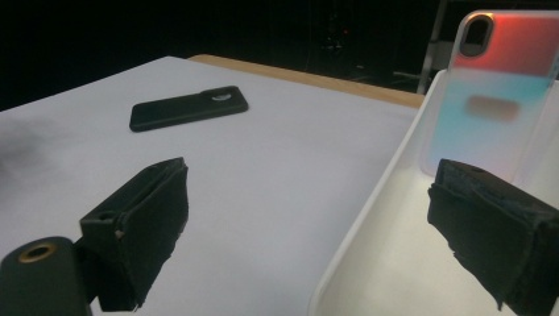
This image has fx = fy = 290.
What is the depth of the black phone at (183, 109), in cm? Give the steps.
Real span ≈ 16.0 cm
Endpoints: (130, 120), (243, 97)
Span in pixels = sqrt((243 - 130)^2 + (120 - 97)^2) = 115 px
Distance from the camera = focal length * real span / span in pixels = 290 * 16.0 / 115 = 40.3 cm
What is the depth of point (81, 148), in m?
0.359
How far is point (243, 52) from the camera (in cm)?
161.0
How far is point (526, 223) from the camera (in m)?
0.062
